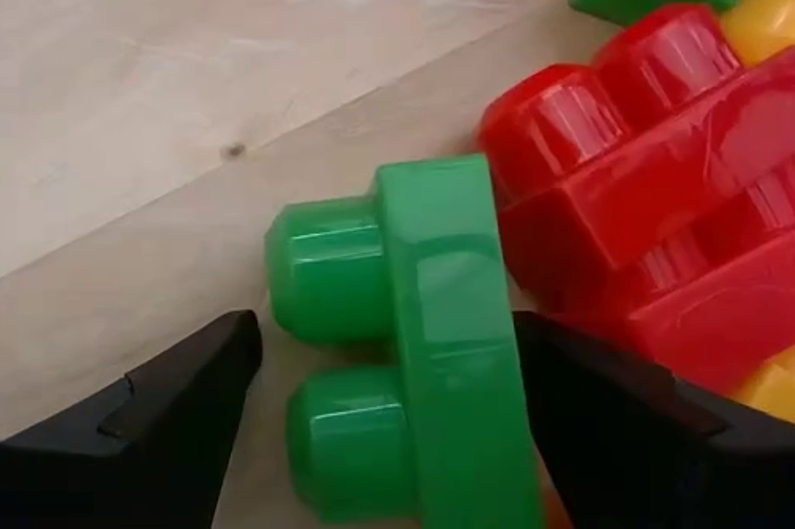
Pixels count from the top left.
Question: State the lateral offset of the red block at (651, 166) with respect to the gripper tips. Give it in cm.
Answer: 4.6 centimeters to the right, roughly.

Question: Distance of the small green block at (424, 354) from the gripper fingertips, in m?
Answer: The gap is 0.036 meters.

